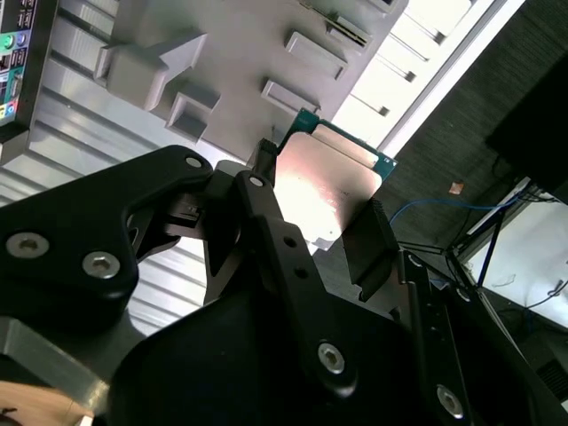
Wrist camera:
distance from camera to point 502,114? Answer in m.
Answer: 1.183 m
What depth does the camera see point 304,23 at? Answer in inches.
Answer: 12.1 in
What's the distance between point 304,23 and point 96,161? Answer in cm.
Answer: 26.7 cm
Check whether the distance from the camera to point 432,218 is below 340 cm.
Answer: yes
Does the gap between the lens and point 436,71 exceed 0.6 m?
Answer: no
